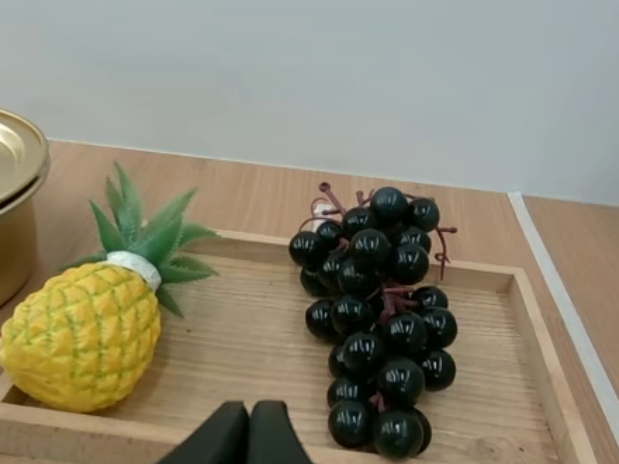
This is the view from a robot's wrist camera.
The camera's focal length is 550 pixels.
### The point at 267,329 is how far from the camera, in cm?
29.7 cm

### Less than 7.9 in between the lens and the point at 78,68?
No

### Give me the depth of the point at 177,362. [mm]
271 mm

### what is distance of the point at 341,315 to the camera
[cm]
26.5 cm

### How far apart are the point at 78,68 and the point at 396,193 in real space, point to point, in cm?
30.4 cm

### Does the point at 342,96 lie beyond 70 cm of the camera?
No

